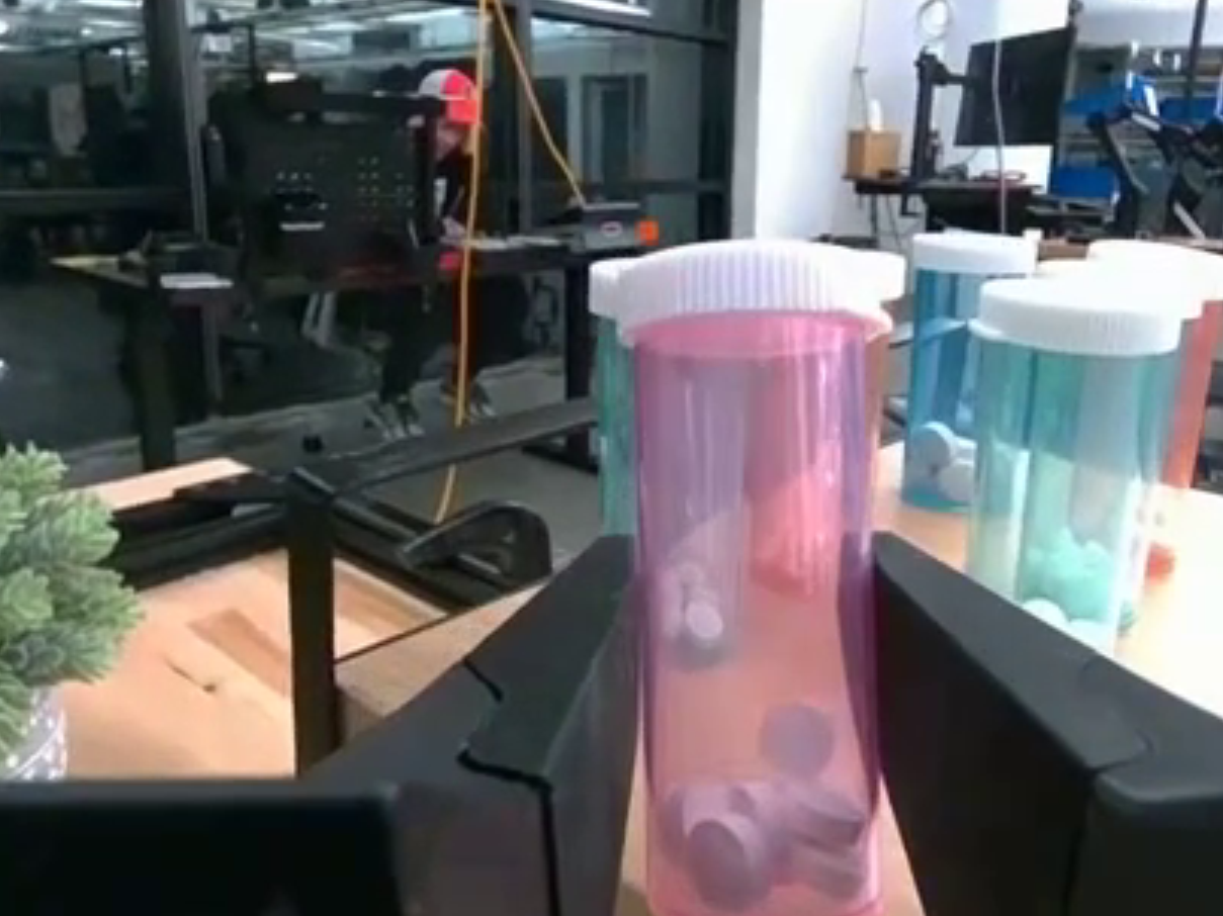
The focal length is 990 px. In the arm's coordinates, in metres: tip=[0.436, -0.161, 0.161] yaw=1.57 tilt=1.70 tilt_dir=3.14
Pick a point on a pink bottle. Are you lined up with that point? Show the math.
Pink bottle: at (751, 662)
Going straight down, the gripper lands at: (752, 868)
Offset right in the image ≈ -0.003 m
Offset up in the image ≈ -0.019 m (measured parallel to the ground, though from here the point appears above the landing spot)
Image right, in the arm's axes = (cos(yaw), sin(yaw)) = (cos(1.57), sin(1.57)) = (0.001, 1.000)
Image up, in the arm's axes = (-sin(yaw), cos(yaw)) = (-1.000, 0.001)
Move = offset right × image right + offset up × image up = -0.003 × (0.001, 1.000) + (-0.019) × (-1.000, 0.001) = (0.019, -0.003) m
Target = tip + move = (0.436, -0.161) + (0.019, -0.003) = (0.455, -0.164) m
Distance to move = √(0.019² + (-0.003)²) = 0.019 m
Lined up (within 0.02 m)? 0.019 < 0.02, so yes
